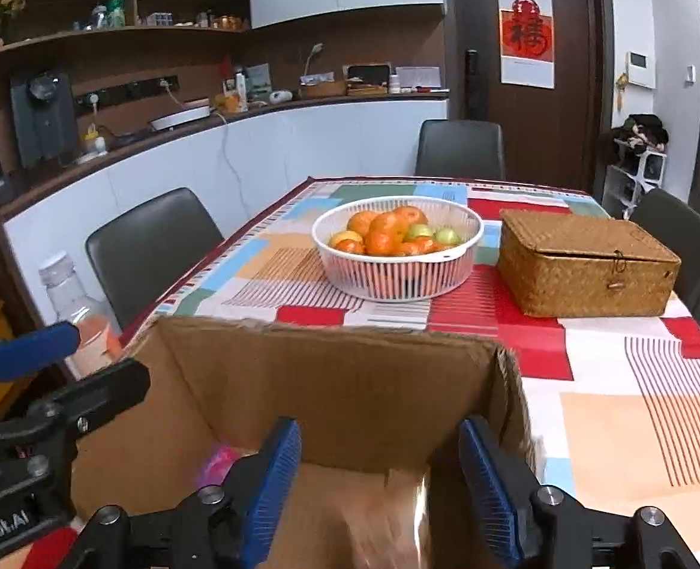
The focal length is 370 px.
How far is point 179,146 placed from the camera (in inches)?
47.00

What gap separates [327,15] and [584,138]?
1687 mm

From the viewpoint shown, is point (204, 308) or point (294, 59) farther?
point (294, 59)

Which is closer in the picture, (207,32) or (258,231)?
(258,231)

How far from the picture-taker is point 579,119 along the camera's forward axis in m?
1.81

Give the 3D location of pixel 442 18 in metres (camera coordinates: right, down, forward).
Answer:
(0.469, -1.494, 1.621)

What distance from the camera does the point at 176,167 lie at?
1.19 meters

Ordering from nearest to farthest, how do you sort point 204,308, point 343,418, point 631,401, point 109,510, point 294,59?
point 109,510 < point 343,418 < point 631,401 < point 204,308 < point 294,59

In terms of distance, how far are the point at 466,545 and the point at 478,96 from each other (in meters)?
2.31

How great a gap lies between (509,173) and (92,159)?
2218mm

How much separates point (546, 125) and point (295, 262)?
2060mm

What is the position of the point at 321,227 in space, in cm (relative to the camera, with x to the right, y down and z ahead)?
(-4.6, -8.9, 57.7)

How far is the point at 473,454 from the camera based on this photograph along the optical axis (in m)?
0.10

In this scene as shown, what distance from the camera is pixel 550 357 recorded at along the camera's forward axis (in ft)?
1.20

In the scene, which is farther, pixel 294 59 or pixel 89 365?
pixel 294 59

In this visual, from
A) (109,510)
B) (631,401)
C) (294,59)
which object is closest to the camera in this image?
(109,510)

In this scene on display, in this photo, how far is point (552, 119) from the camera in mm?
1875

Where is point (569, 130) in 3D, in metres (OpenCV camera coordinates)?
(1.332, -1.005, 1.874)

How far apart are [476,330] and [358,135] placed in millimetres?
1639

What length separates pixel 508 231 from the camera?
0.48 metres

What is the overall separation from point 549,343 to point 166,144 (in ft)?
4.24

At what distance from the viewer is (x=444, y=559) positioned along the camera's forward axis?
0.19 m

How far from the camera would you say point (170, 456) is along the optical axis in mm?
234
